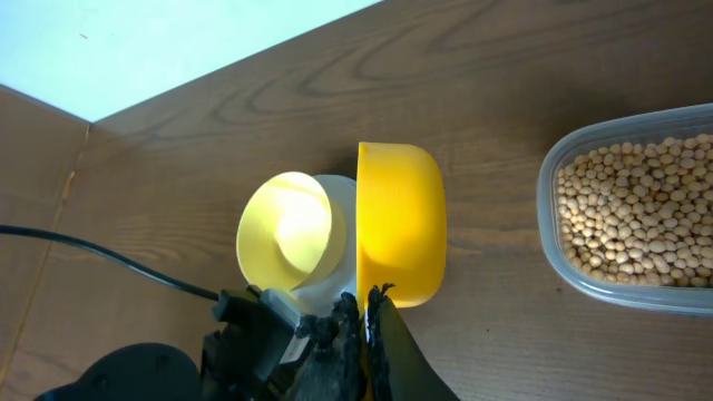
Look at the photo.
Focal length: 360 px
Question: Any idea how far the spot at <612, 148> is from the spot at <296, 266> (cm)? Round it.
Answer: Taking depth into account, the spot at <612, 148> and the spot at <296, 266> are 29 centimeters apart.

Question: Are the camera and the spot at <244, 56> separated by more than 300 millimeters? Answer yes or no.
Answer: Yes

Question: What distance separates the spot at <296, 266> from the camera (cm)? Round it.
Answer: The distance between the lens and the spot at <296, 266> is 38 centimeters.

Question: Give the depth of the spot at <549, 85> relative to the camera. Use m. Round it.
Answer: Along the camera's viewing axis, the spot at <549, 85> is 0.34 meters out.

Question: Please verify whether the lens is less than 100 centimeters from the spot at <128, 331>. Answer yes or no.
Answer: Yes

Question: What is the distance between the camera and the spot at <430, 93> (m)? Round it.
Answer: The camera sees the spot at <430, 93> at a depth of 0.40 meters.

